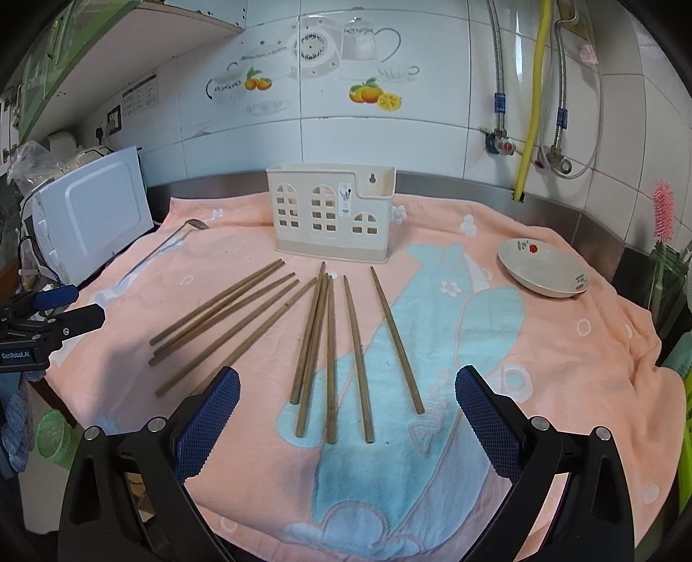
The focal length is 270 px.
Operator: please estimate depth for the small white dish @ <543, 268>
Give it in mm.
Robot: About 386 mm.
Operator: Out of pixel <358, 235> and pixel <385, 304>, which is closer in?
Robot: Pixel <385, 304>.
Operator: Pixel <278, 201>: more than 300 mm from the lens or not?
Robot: Yep.
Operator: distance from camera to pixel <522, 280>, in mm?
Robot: About 344 mm.
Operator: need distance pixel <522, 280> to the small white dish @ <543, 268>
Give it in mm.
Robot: About 102 mm.
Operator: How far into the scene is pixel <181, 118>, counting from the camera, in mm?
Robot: About 458 mm.
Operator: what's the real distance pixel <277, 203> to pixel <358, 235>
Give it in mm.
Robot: About 138 mm.
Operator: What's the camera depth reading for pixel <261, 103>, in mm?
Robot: About 432 mm.
